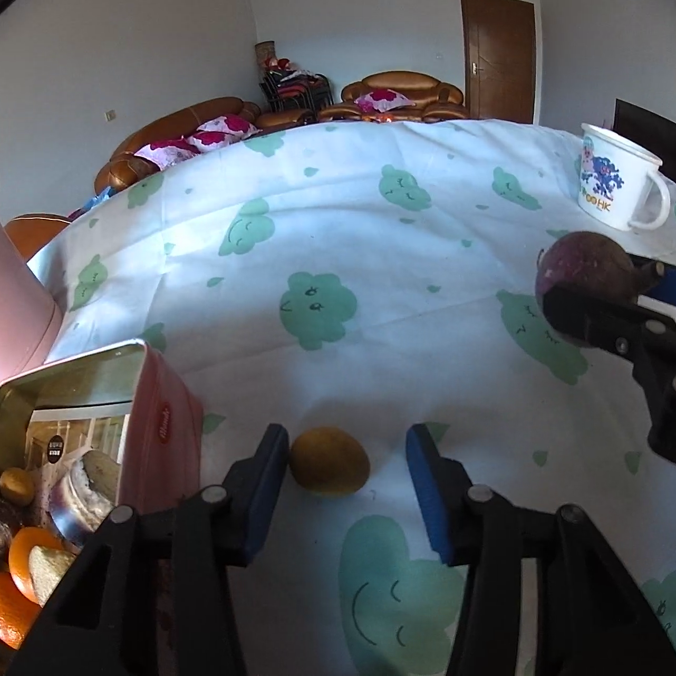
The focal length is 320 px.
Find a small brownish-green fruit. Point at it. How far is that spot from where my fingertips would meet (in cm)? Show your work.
Where the fingertips would meet: at (344, 435), depth: about 13.1 cm
Small brownish-green fruit: at (328, 463), depth: about 10.2 cm
Ahead = object depth - fingertip depth = 10.2 - 13.1 = -2.9 cm
Right of the fingertips: about -0.5 cm
Down from the fingertips: about 0.2 cm
Distance = sqrt(ahead^2 + right^2 + down^2) = sqrt((-2.9)^2 + (-0.5)^2 + 0.2^2) = 2.9 cm
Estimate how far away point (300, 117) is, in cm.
260.6
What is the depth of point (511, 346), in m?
0.151
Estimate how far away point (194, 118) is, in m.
2.084
